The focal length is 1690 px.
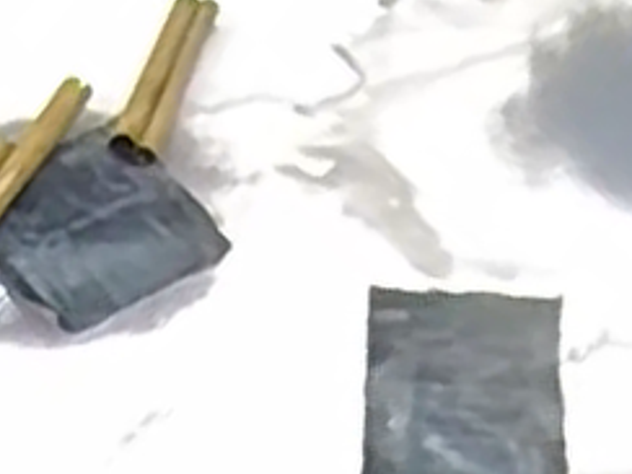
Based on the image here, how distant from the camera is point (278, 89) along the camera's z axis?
3.129 feet

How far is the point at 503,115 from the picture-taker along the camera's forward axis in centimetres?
94.4

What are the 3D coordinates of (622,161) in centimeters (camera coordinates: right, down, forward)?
(16.3, -4.0, 92.0)

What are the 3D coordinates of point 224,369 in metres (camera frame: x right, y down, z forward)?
(-0.045, 0.064, 0.824)

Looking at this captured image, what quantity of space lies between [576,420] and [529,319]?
0.176 feet

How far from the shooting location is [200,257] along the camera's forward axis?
34.20 inches

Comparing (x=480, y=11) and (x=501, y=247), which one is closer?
(x=501, y=247)

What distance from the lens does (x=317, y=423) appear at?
80.1 centimetres

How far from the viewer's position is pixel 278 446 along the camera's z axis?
797 mm

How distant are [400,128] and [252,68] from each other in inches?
3.62

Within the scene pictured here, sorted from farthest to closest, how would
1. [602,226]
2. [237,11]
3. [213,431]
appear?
[237,11], [602,226], [213,431]

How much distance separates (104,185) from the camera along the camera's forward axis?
2.968 ft

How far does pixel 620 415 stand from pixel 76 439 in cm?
25.5

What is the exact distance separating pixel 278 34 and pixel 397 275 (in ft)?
0.638

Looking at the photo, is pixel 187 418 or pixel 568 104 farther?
pixel 568 104

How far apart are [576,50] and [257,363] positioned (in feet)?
0.953

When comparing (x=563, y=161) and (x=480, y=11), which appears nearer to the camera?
(x=563, y=161)

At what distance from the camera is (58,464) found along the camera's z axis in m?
0.794

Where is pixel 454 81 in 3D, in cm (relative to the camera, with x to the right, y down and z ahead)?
(7.8, -8.8, 96.5)

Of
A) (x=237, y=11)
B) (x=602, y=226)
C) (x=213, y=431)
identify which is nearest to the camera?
(x=213, y=431)

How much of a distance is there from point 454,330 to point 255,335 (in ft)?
0.319

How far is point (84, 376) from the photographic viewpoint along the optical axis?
0.824 meters

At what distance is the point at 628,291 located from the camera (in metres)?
0.861
